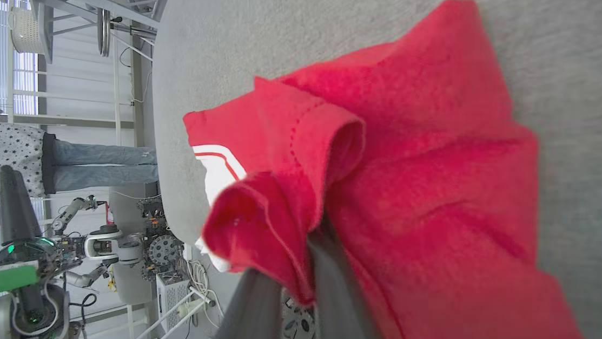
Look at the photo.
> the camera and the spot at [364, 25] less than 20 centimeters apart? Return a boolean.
true
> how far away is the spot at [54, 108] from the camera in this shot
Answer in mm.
2464 millimeters
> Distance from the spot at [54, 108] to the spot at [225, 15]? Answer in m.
3.26 meters
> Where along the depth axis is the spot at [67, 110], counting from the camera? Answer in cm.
254 centimeters
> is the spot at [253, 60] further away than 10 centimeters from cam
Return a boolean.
true
